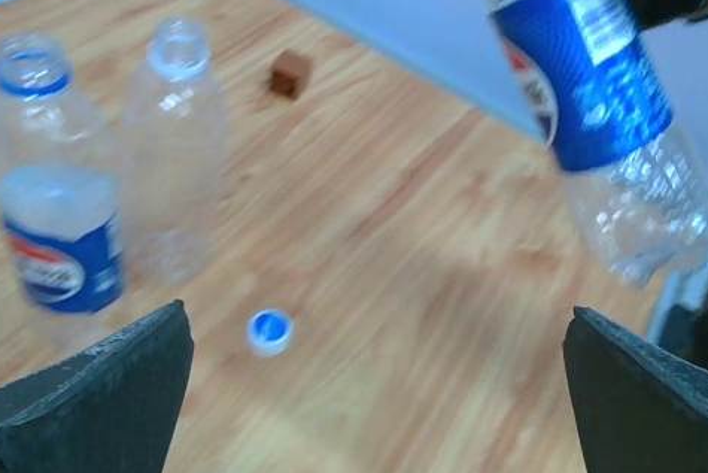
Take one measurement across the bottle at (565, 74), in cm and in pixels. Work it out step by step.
True size ≈ 4.8 cm
Edges: (523, 92), (641, 44)
Size in pixels = √((641 − 523)² + (92 − 44)²) = 127 px
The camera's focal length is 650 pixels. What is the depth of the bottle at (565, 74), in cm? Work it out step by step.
Depth = focal length × true size ÷ size in pixels = 650 × 4.8 ÷ 127 = 24.6 cm
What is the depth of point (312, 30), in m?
0.748
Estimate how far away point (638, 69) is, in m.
0.253
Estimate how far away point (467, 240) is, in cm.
58.9
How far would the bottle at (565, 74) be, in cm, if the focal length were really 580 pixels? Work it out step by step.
Depth = focal length × true size ÷ size in pixels = 580 × 4.8 ÷ 127 = 21.9 cm
